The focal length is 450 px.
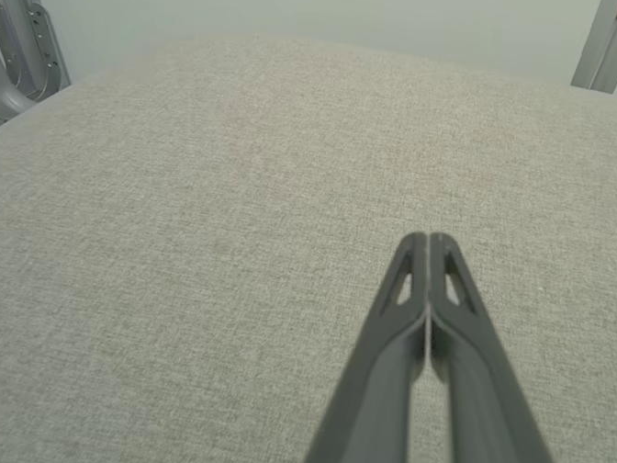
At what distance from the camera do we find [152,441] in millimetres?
178

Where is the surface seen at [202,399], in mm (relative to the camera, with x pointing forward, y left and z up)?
(186, 40, -65)

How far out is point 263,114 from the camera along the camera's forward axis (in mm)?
335

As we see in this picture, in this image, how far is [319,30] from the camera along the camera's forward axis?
0.78m

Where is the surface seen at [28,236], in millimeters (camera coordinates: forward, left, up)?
(253, 136, -2)

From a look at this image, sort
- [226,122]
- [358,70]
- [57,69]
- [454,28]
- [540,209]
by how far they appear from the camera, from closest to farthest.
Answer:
[540,209] < [226,122] < [358,70] < [454,28] < [57,69]

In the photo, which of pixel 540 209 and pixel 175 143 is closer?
pixel 540 209

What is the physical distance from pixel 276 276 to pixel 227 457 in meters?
0.08

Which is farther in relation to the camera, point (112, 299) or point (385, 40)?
point (385, 40)

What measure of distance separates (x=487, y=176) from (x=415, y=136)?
0.205 feet

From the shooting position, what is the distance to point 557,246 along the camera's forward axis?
0.732ft

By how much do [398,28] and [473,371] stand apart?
0.77 m

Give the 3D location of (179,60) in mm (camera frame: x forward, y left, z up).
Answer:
(428, 112, 153)

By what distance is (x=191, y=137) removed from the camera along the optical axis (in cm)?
31.4

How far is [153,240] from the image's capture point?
9.66 inches

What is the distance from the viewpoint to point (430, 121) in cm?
32.4

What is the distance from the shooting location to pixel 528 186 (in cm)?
26.1

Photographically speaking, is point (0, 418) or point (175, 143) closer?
point (0, 418)

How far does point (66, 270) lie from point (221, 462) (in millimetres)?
121

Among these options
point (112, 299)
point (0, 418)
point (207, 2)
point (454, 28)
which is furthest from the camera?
point (207, 2)

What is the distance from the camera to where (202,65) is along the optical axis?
16.30 inches

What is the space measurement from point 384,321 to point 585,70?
78.6 centimetres
